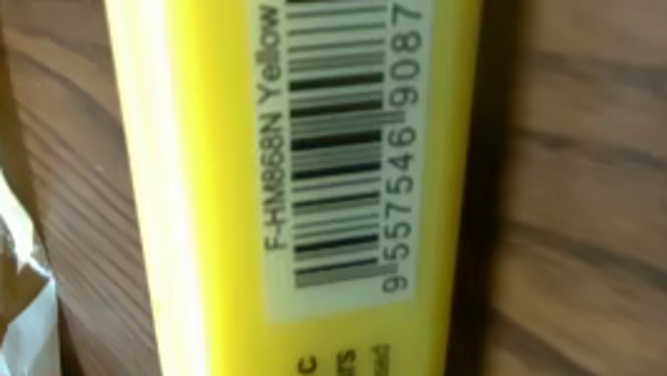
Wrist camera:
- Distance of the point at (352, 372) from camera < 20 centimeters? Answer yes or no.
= Yes.
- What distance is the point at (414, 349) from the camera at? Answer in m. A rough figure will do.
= 0.07
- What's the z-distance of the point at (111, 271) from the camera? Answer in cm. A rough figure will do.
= 16
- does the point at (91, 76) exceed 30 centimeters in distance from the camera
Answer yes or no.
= No.
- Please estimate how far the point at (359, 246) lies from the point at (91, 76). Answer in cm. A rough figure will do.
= 9
